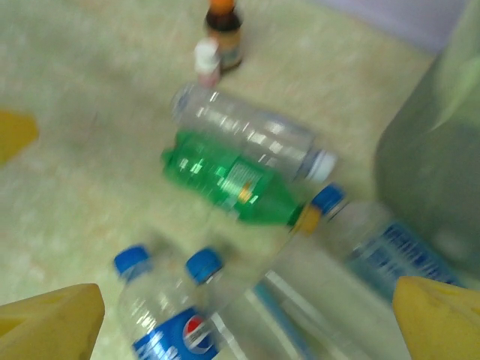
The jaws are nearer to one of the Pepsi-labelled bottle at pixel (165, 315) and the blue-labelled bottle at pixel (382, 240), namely the Pepsi-labelled bottle.
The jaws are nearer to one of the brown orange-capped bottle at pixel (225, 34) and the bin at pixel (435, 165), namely the bin.
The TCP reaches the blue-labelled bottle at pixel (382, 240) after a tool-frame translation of 4.7 inches to the right, 3.1 inches down and 5.3 inches forward.
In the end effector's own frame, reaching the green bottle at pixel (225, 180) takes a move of 0.7 inches to the left, 1.5 inches down and 6.7 inches forward.
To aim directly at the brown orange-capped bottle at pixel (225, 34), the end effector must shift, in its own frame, up.
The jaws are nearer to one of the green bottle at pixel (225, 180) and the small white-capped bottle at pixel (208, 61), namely the green bottle.
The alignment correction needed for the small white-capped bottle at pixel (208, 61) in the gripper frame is 1.6 inches to the left and 2.2 inches up.
